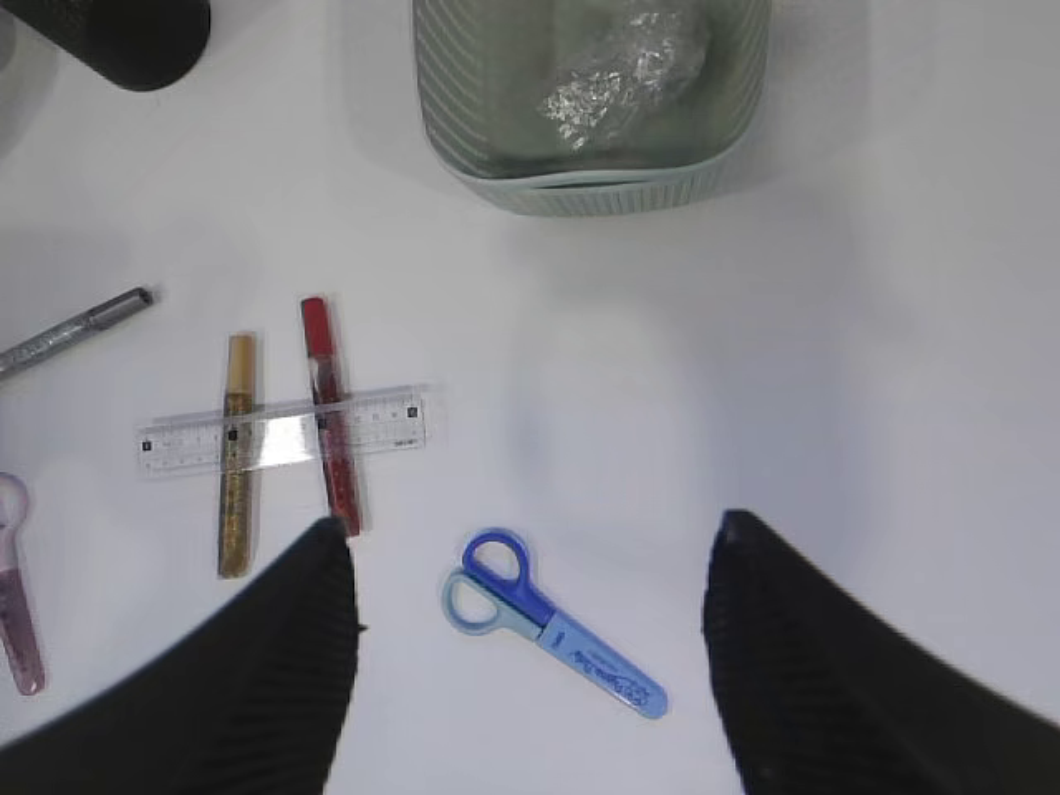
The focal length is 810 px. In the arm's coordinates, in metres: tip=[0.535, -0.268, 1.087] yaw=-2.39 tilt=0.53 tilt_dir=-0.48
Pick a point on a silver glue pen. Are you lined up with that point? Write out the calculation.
Silver glue pen: pixel (105, 315)
Spot straight below the gripper: (625, 454)
Error right in the image ≈ -0.294 m
Error up in the image ≈ 0.081 m
Image right, in the arm's axes = (cos(yaw), sin(yaw)) = (cos(-2.39), sin(-2.39)) = (-0.731, -0.683)
Image up, in the arm's axes = (-sin(yaw), cos(yaw)) = (0.683, -0.731)
Move = error right × image right + error up × image up = -0.294 × (-0.731, -0.683) + 0.081 × (0.683, -0.731) = (0.270, 0.142) m
New position = tip + move = (0.535, -0.268) + (0.270, 0.142) = (0.805, -0.126) m
Distance to move = √(0.270² + 0.142²) = 0.305 m
Lined up (within 0.02 m)? 0.305 ≥ 0.02, so no
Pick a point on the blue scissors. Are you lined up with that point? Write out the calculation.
Blue scissors: pixel (527, 613)
Spot straight below the gripper: (625, 454)
Error right in the image ≈ -0.050 m
Error up in the image ≈ -0.078 m
Image right, in the arm's axes = (cos(yaw), sin(yaw)) = (cos(-2.39), sin(-2.39)) = (-0.731, -0.683)
Image up, in the arm's axes = (-sin(yaw), cos(yaw)) = (0.683, -0.731)
Move = error right × image right + error up × image up = -0.050 × (-0.731, -0.683) + (-0.078) × (0.683, -0.731) = (-0.017, 0.091) m
New position = tip + move = (0.535, -0.268) + (-0.017, 0.091) = (0.518, -0.177) m
Distance to move = √((-0.017)² + 0.091²) = 0.093 m
Lined up (within 0.02 m)? 0.093 ≥ 0.02, so no
